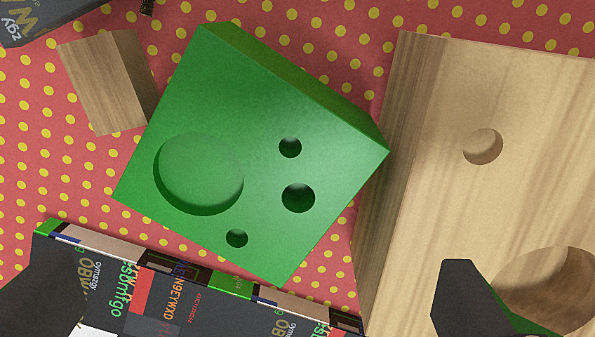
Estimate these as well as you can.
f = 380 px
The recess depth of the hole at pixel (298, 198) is 1.5 centimeters.
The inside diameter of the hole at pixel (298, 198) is 1.4 centimeters.
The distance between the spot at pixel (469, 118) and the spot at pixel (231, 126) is 8.3 centimeters.
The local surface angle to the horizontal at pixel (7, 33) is 0°.
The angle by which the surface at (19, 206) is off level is 0°.
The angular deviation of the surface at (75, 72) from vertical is 90°.
